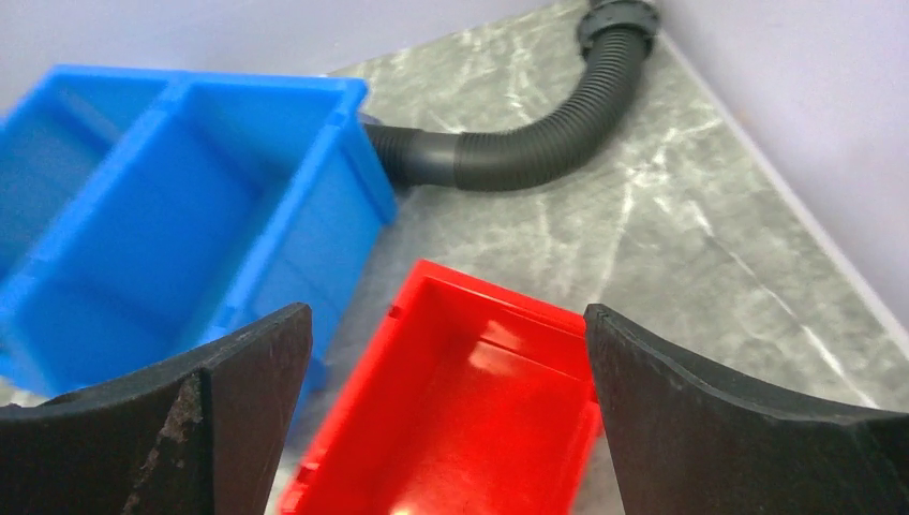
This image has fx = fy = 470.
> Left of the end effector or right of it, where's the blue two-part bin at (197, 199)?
left
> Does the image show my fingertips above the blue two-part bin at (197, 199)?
no
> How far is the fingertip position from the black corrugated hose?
approximately 22.3 cm
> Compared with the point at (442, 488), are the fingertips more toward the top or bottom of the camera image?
top
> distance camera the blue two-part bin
approximately 36.1 cm
